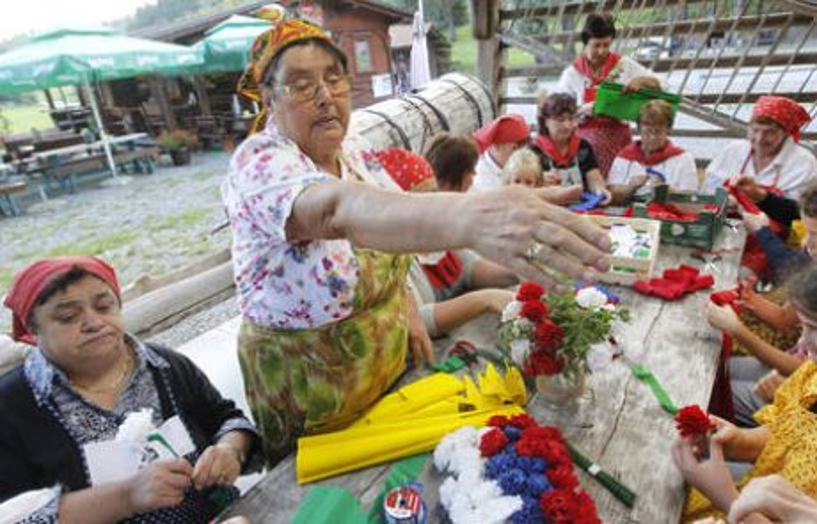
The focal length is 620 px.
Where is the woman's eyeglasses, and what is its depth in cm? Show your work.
Pixel: (313, 87)
Opposite edges: (274, 87), (350, 84)
Size in the image = √((350 - 274)² + (87 - 84)²) = 76 px
Physical size ≈ 14.2 cm
Distance = focal length · physical size / size in the image = 620 · 14.2 / 76 = 115.8 cm
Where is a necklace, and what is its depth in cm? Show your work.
Pixel: (114, 381)
Opposite edges: (80, 391), (132, 365)
Size in the image = √((132 - 80)² + (391 - 365)²) = 58 px
Physical size ≈ 12.2 cm
Distance = focal length · physical size / size in the image = 620 · 12.2 / 58 = 130.4 cm
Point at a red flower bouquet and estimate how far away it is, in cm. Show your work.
Pixel: (558, 329)
Opposite edges: (499, 334), (626, 318)
Size in the image = √((626 - 499)² + (334 - 318)²) = 128 px
Physical size ≈ 25.9 cm
Distance = focal length · physical size / size in the image = 620 · 25.9 / 128 = 125.5 cm
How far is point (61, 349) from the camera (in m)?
1.215
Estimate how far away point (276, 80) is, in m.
1.145
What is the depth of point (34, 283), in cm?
122.3
